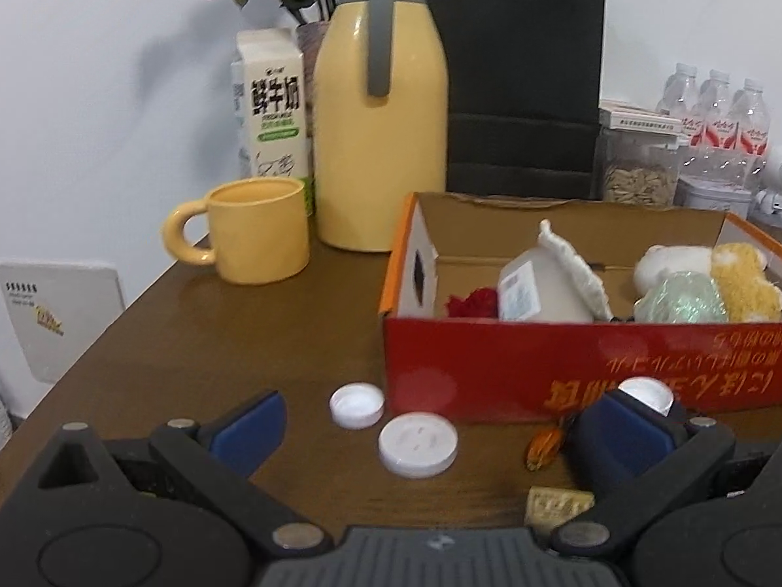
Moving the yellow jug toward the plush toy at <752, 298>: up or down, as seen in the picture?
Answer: down
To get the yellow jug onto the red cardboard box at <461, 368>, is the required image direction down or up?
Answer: down
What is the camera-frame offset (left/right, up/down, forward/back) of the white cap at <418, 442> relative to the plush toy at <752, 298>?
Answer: 0.244 metres to the left, 0.067 metres down, 0.074 metres back
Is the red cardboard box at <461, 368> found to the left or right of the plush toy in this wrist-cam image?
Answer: left
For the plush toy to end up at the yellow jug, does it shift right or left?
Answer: left
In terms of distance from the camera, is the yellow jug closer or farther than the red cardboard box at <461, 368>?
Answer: farther
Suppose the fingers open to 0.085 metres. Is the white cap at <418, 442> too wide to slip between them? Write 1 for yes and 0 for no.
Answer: 0
